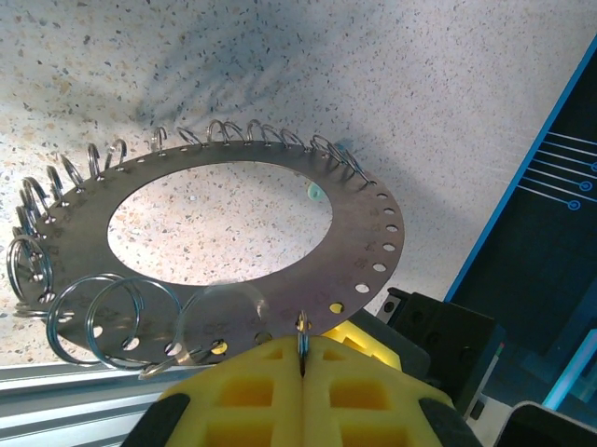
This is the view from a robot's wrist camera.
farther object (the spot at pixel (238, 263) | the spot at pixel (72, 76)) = spot at pixel (238, 263)
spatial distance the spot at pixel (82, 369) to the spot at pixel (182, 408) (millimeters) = 236
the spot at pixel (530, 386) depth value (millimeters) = 608
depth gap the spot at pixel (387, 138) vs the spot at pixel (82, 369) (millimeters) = 104
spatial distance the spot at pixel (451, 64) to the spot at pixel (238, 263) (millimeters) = 290
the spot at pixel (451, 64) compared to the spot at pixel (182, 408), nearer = spot at pixel (182, 408)
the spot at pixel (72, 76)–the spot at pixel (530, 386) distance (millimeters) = 749
